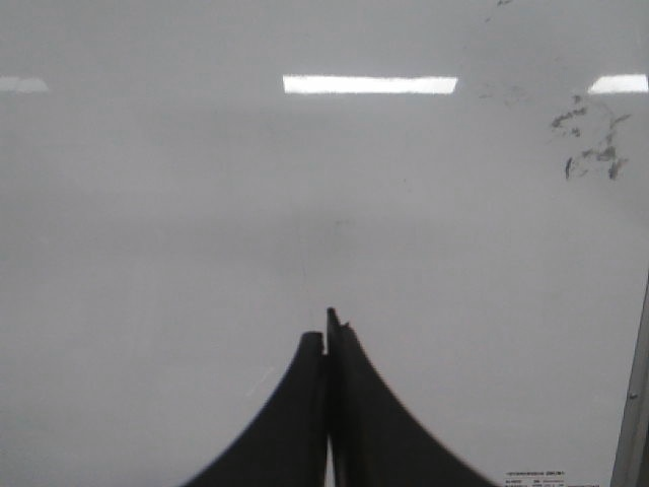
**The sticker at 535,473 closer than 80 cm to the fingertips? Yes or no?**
yes

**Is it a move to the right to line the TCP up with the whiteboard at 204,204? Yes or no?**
no

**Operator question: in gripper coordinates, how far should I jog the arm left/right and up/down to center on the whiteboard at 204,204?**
Move the gripper 8.7 cm to the left and 3.5 cm down.

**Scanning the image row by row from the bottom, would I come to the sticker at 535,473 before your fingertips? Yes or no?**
Yes.

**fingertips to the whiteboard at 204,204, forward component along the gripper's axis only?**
23.8 cm more.

